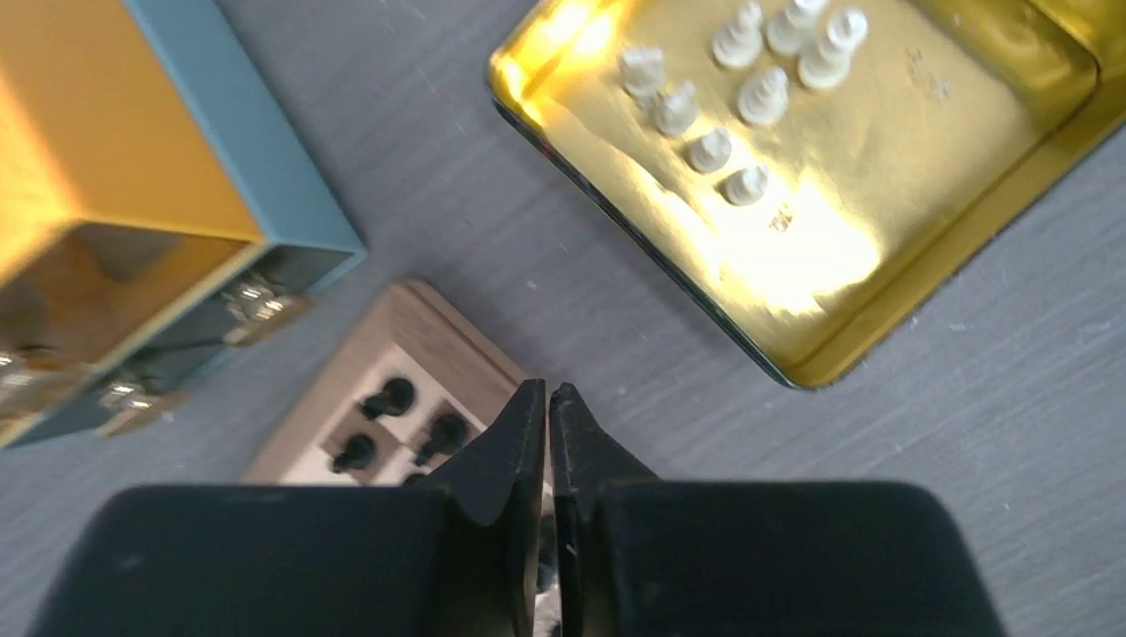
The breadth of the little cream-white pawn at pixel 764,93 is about 19 mm.
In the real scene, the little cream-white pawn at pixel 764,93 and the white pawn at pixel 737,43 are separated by 24 mm, point to point.
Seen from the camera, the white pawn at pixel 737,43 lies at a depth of 233 mm.
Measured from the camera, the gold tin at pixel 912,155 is 233 mm away.
